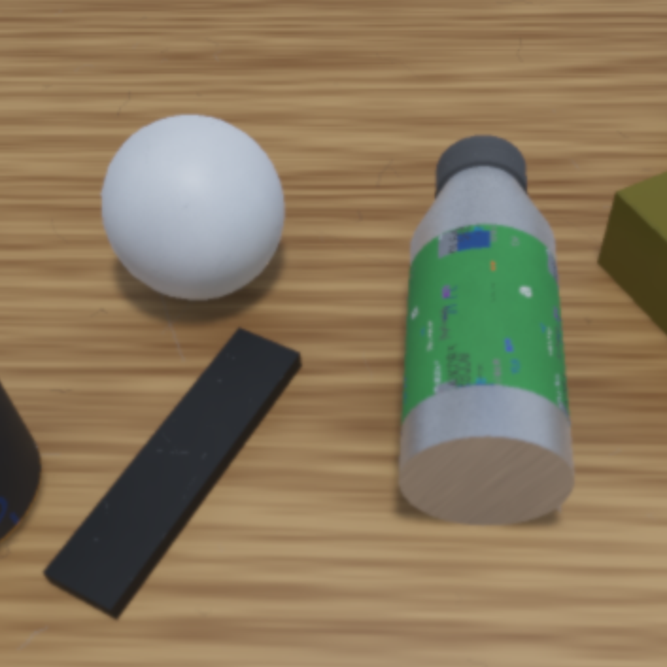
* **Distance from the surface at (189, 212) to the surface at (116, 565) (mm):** 101 millimeters
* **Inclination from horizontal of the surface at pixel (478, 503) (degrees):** 90°
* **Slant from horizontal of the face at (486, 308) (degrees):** 3°
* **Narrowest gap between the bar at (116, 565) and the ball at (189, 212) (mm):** 12 millimeters
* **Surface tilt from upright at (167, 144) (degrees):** 81°
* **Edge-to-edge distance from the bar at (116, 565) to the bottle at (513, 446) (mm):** 34 millimeters
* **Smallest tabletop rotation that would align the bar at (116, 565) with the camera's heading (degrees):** 33°
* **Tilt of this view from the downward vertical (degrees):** 40°
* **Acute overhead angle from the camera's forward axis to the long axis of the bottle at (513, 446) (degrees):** 8°
